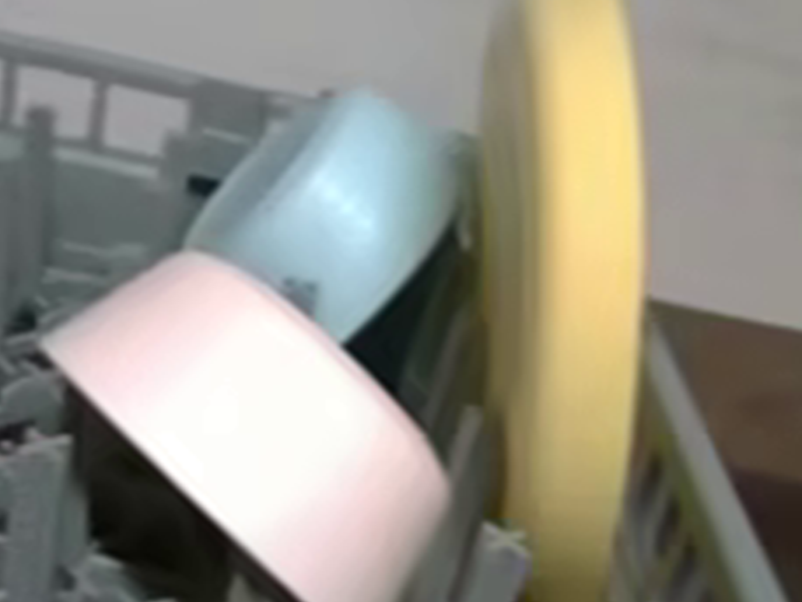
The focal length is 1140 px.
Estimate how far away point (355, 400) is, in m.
0.266
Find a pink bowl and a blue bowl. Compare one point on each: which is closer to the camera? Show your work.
Pink bowl: at (201, 362), depth ≈ 25.8 cm
Blue bowl: at (323, 218), depth ≈ 37.6 cm
Compare the depths: 25.8 < 37.6
Answer: pink bowl
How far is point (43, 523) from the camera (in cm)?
26.1
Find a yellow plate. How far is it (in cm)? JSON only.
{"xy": [558, 215], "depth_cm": 26.1}
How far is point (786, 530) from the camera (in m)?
0.441
